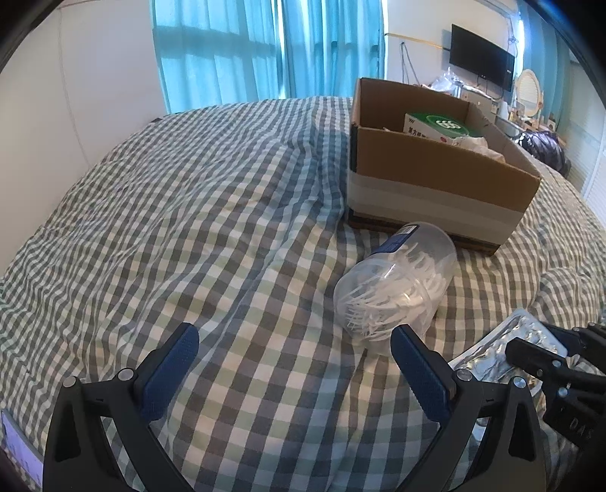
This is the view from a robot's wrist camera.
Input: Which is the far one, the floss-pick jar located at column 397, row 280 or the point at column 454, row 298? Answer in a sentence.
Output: I'd go with the point at column 454, row 298.
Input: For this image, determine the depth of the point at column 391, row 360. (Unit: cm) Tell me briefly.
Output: 14.1 centimetres.
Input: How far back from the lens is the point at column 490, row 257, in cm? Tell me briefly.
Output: Close to 18.7 centimetres.
